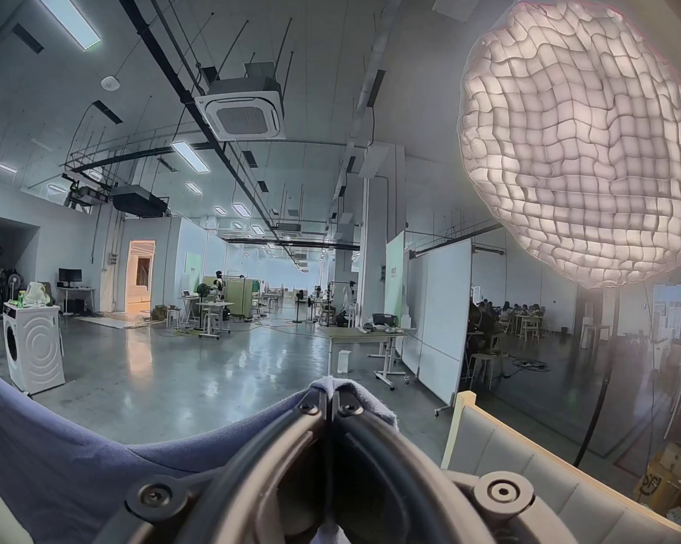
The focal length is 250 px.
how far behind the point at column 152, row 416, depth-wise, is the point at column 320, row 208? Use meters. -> 6.39 metres
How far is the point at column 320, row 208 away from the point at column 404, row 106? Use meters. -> 4.28 metres
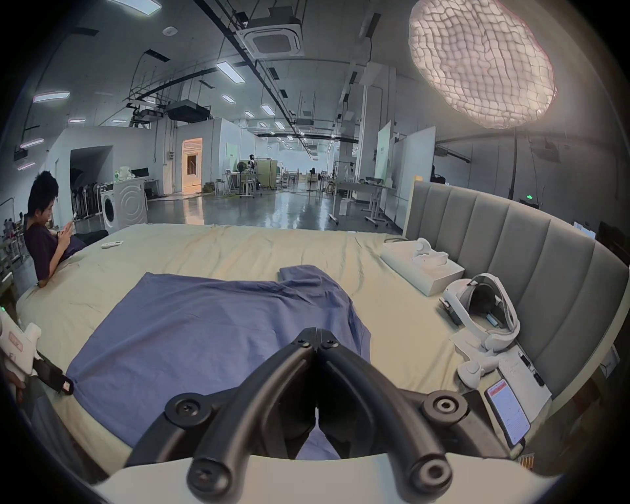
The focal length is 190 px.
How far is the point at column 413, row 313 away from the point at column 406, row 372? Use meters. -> 0.19 metres
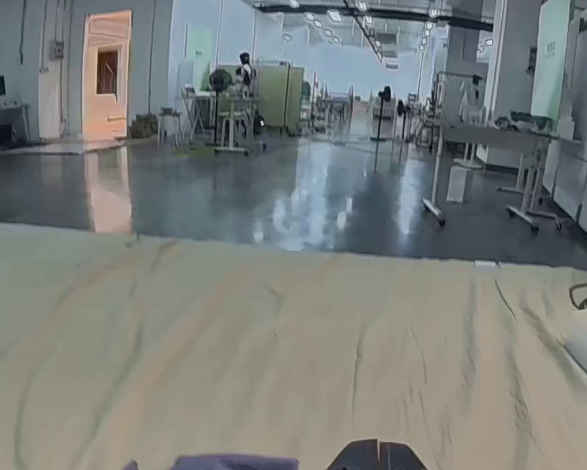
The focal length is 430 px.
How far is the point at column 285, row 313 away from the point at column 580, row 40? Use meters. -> 4.07 metres
